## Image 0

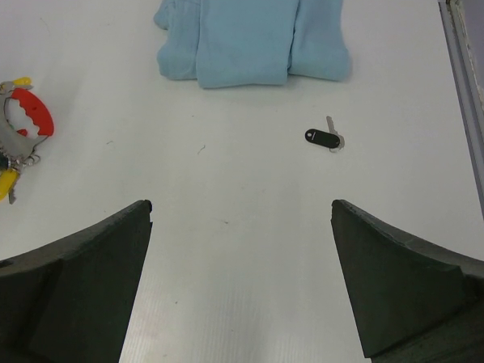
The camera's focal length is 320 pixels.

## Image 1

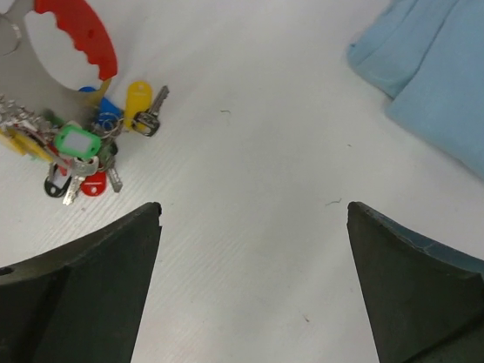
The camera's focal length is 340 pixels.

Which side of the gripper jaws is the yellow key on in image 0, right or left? Left.
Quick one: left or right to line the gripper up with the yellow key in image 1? Left.
